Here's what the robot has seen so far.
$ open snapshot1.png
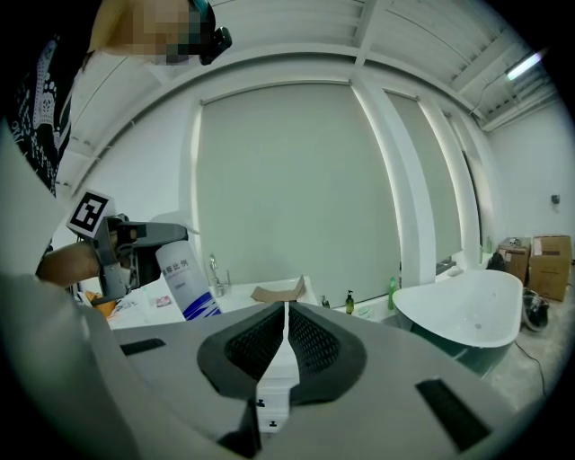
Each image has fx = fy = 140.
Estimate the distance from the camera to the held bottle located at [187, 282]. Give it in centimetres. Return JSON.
{"result_cm": 17.4}

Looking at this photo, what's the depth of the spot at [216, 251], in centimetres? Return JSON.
{"result_cm": 92.6}

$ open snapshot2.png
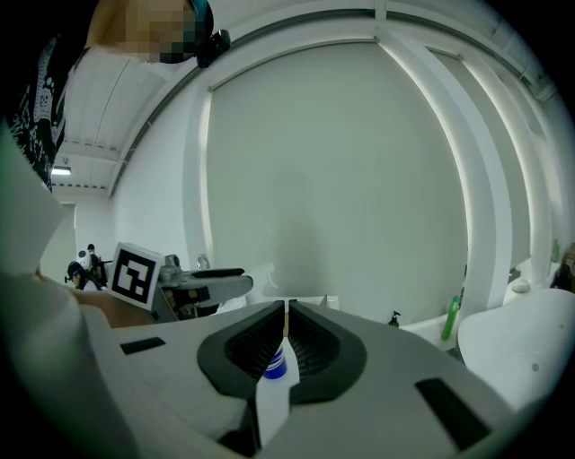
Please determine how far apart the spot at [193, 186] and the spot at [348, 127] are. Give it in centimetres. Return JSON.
{"result_cm": 97.3}

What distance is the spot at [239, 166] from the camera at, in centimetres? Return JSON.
{"result_cm": 74.9}

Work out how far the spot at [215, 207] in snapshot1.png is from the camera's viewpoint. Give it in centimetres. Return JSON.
{"result_cm": 92.8}

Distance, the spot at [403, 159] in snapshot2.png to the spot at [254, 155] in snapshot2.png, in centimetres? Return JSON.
{"result_cm": 79.2}

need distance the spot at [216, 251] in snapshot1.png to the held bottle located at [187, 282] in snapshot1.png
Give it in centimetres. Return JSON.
{"result_cm": 84.5}

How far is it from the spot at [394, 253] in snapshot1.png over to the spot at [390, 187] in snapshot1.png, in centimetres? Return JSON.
{"result_cm": 53.4}

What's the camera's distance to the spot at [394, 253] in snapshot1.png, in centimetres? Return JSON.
{"result_cm": 91.3}

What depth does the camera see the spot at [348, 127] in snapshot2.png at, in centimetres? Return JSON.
{"result_cm": 56.1}

